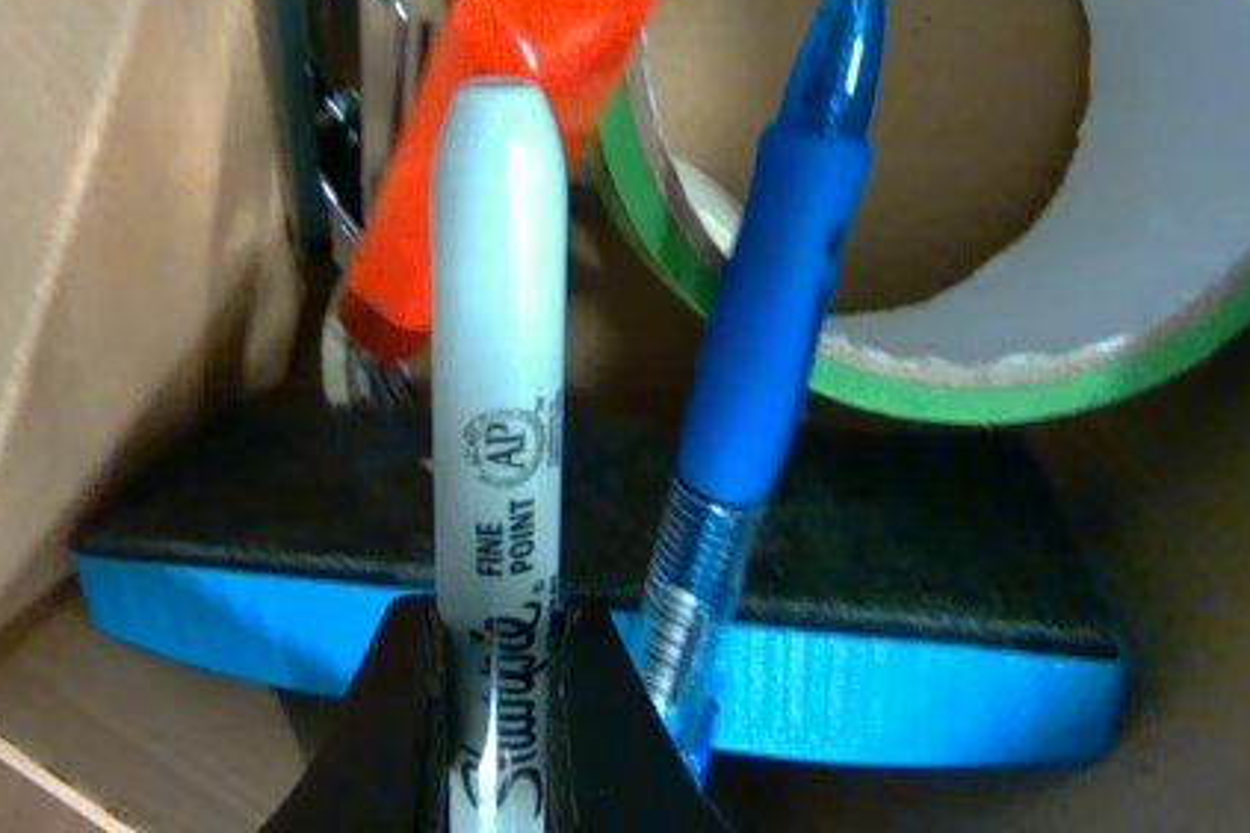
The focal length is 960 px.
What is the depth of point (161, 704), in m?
0.147
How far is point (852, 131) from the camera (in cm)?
9.3
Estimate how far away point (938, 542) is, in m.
0.126
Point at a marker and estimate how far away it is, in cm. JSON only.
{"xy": [500, 211], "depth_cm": 6.8}
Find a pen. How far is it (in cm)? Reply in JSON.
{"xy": [811, 155], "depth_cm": 9.3}
